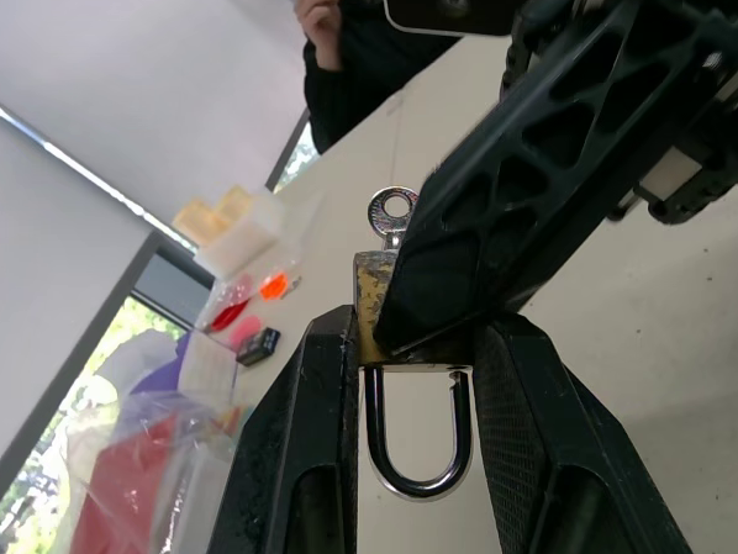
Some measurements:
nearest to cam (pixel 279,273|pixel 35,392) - pixel 279,273
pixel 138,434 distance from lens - 37.0 cm
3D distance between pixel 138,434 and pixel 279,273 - 25.6 cm
